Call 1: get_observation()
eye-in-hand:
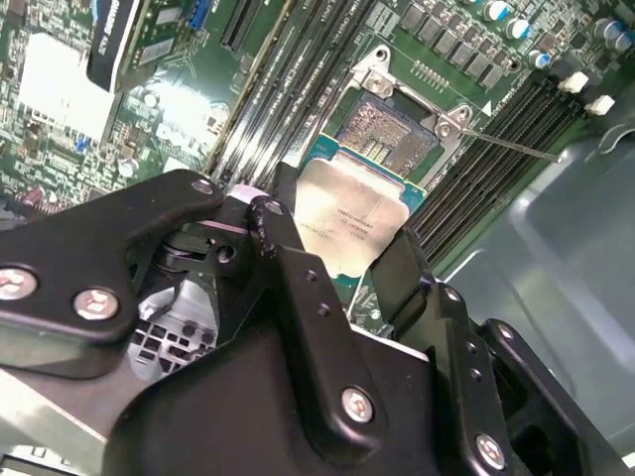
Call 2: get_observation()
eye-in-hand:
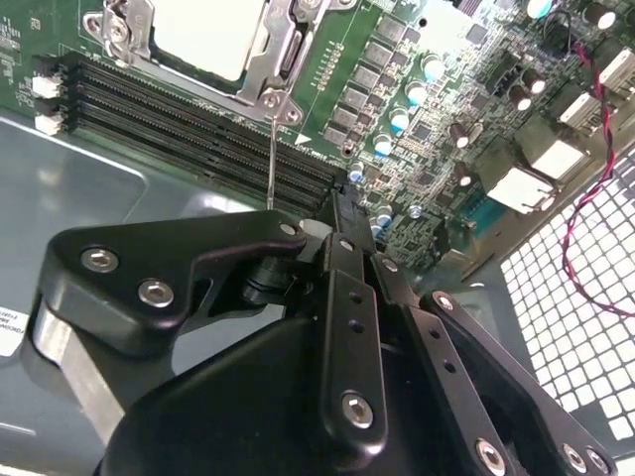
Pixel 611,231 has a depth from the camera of 140 mm.
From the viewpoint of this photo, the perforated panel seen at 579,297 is 144 mm away.
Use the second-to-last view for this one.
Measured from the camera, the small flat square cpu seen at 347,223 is 146 mm away.
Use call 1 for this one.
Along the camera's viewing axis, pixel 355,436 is 56 mm out.
